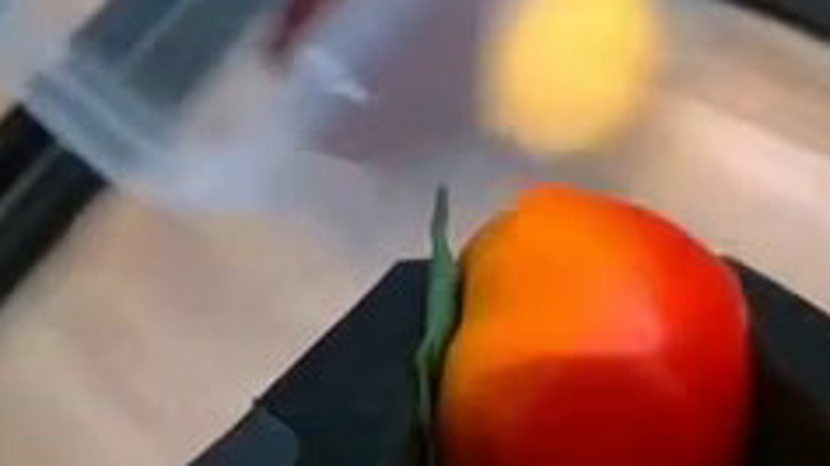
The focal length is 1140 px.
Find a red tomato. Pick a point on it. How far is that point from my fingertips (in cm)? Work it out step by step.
Where the fingertips would meet: pixel (595, 308), depth: about 10.9 cm
Red tomato: pixel (597, 359), depth: about 8.0 cm
Ahead = object depth - fingertip depth = 8.0 - 10.9 = -2.9 cm
Right of the fingertips: about -0.3 cm
Down from the fingertips: about -0.1 cm
Straight-line distance = sqrt(ahead^2 + right^2 + down^2) = sqrt((-2.9)^2 + (-0.3)^2 + (-0.1)^2) = 2.9 cm
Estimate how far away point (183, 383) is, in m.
0.43
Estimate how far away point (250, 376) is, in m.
0.41
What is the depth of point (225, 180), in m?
0.26
